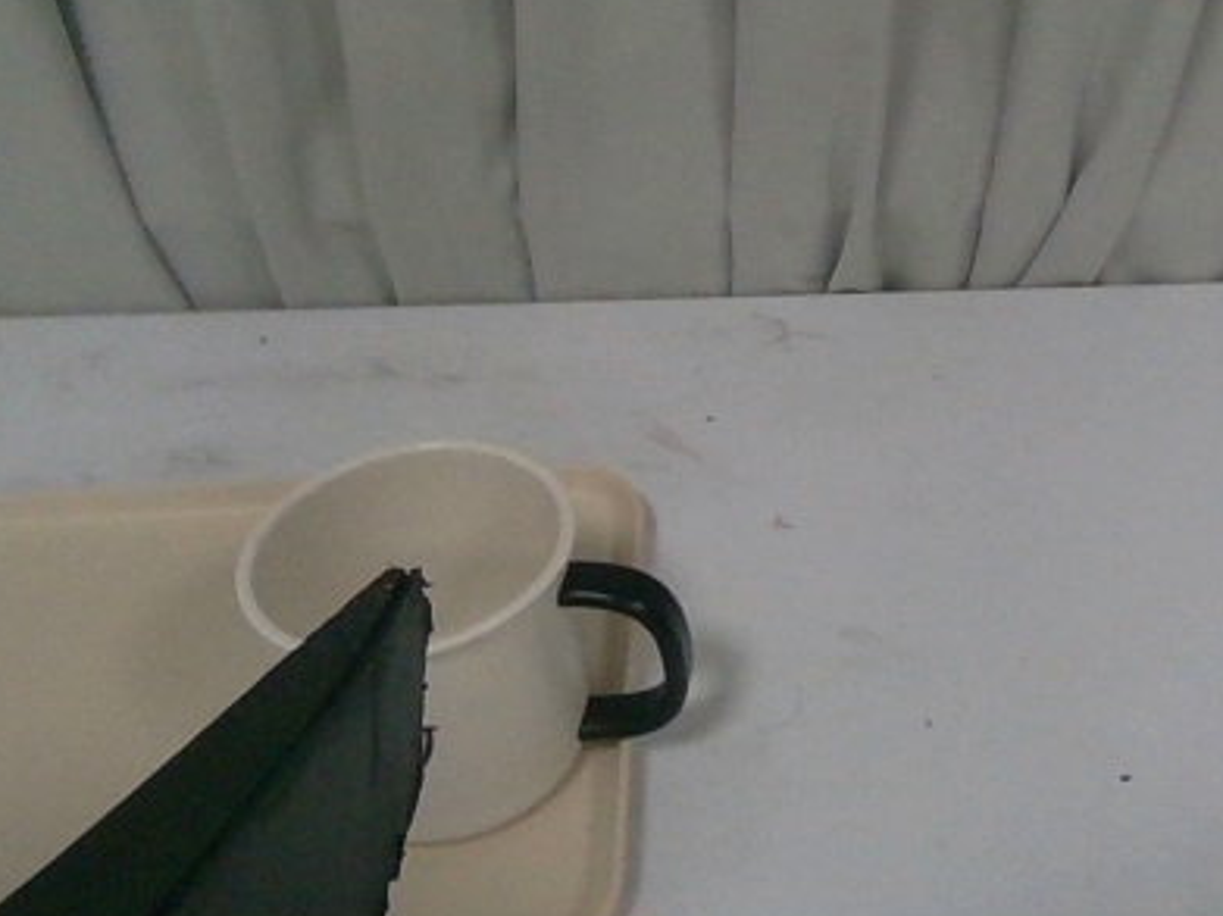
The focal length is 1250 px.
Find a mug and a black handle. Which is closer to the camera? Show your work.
Mug: at (464, 514), depth ≈ 40.9 cm
Black handle: at (598, 586), depth ≈ 35.6 cm
Compare the depths: 35.6 < 40.9
Closer: black handle
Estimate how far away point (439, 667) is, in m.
0.32
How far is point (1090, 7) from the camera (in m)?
0.55
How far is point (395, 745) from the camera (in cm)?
9.1
